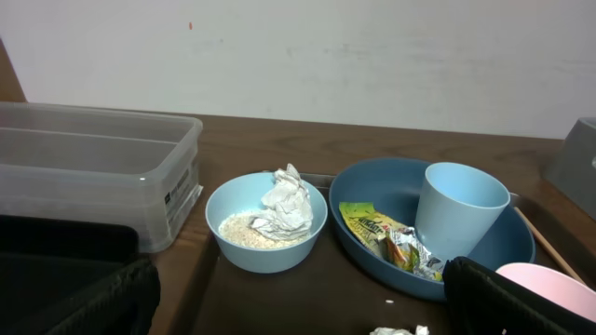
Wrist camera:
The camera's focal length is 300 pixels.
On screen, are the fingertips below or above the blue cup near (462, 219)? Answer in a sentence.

The fingertips appear below the blue cup near (462, 219) in the shot.

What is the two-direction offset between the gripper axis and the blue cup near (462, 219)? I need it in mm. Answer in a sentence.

To line the gripper up with the blue cup near (462, 219) in its own frame, it should move 141 millimeters right and 82 millimeters down.

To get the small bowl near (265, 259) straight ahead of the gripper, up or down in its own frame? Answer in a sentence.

In the gripper frame, pointing straight at the small bowl near (265, 259) requires the gripper to move down.

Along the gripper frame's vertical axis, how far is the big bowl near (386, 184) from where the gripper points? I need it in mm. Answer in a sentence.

In the tool frame, the vertical correction needed to align with the big bowl near (386, 184) is 119 millimeters down.

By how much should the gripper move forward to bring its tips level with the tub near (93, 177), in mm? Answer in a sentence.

Along the gripper's pointing direction, the tub near (93, 177) lies ahead of the fingertips by 144 millimeters.

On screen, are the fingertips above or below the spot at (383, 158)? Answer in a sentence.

The fingertips appear below the spot at (383, 158) in the photo.

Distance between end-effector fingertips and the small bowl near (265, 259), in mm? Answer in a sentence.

Measured at the fingertips, my distance to the small bowl near (265, 259) is 176 millimeters.

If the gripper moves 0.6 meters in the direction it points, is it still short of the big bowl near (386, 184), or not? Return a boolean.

false

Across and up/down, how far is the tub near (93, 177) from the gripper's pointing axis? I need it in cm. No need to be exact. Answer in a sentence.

The in-plane displacement from the gripper axis to the tub near (93, 177) amounts to 17 centimeters left and 4 centimeters down.

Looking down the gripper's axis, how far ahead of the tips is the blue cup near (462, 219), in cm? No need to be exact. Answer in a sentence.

The forward distance from the fingertips along the gripper's pointing direction to the blue cup near (462, 219) is 14 centimeters.

